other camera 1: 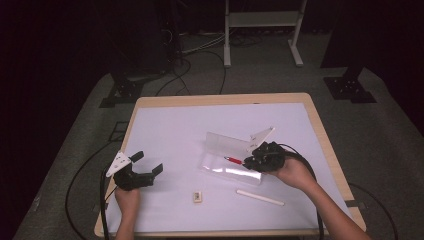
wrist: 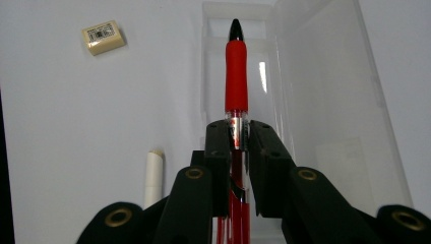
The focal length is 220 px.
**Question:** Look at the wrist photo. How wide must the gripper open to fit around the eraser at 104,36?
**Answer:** Approx. 3.3 cm

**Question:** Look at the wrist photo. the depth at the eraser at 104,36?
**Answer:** Approx. 20.6 cm

